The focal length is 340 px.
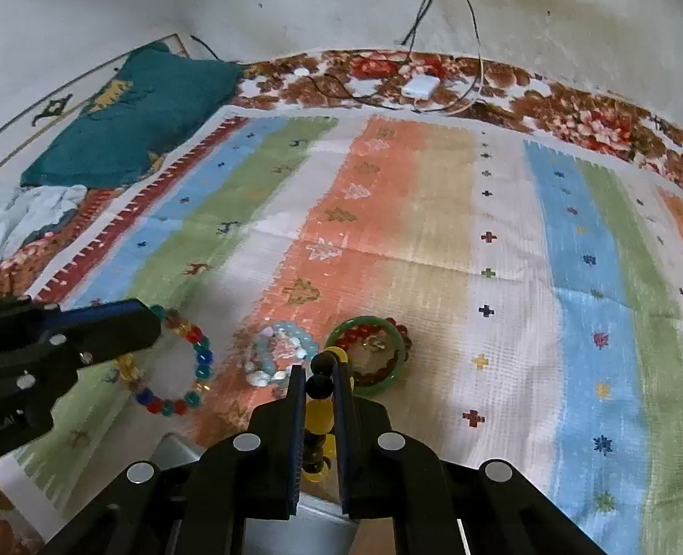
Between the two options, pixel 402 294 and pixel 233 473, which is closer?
pixel 233 473

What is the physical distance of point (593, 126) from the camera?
24.08 inches

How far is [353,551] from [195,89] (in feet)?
3.206

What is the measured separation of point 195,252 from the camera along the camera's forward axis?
417mm

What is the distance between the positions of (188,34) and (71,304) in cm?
112.0

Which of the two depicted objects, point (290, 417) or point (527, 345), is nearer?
point (290, 417)

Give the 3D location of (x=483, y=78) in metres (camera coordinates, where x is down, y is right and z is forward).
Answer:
(-0.526, 0.377, 0.741)

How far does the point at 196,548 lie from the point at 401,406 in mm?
243

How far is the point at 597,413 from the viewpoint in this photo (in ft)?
0.770

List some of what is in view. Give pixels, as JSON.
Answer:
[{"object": "multicolour bead bracelet", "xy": [180, 365]}, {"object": "red bead bracelet", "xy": [407, 342]}]

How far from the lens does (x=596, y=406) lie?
239 millimetres

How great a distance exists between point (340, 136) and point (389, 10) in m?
0.547

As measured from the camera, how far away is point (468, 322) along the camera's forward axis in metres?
0.318

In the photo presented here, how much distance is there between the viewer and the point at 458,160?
0.534 meters

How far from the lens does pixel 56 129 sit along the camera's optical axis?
24.28 inches

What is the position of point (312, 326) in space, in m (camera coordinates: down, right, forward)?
(0.047, -0.028, 0.329)

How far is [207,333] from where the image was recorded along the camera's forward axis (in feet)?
1.072

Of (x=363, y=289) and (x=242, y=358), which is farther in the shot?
(x=363, y=289)
